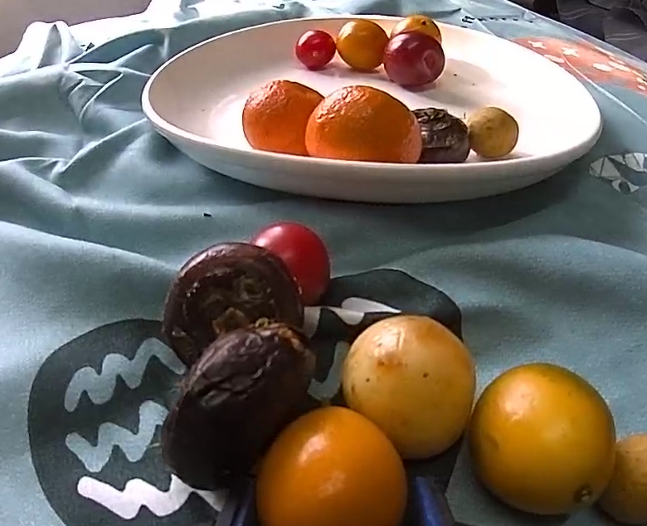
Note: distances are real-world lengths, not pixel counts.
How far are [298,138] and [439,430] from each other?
14.5 cm

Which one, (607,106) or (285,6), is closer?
(607,106)

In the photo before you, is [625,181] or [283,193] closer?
[283,193]

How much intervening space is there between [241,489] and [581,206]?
0.20m

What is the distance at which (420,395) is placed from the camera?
11.9cm

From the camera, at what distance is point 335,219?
20.4 centimetres

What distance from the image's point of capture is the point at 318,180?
19.3 centimetres

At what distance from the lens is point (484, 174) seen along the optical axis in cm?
18.7

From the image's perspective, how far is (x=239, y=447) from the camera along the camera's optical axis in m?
0.10

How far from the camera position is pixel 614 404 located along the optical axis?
0.472ft

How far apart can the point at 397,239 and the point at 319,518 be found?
0.407ft

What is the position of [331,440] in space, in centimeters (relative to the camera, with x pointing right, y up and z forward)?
(0.2, -3.8, 10.6)

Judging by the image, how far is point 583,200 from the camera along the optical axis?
0.747 ft

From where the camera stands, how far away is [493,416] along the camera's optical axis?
11.4cm

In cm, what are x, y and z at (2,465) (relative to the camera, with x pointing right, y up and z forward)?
(-10.4, -5.9, 13.0)

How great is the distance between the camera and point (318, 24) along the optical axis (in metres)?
0.37

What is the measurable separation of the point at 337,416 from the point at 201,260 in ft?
0.20

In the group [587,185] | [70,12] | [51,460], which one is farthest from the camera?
[70,12]

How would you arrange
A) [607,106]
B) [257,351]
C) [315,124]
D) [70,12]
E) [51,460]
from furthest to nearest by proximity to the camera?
[70,12] > [607,106] > [315,124] > [51,460] > [257,351]

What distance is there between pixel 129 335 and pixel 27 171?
138mm

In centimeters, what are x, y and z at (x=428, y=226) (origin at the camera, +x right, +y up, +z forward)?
(4.2, 1.6, 20.5)

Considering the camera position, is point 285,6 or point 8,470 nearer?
point 8,470

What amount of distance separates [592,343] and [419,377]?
8.4 cm
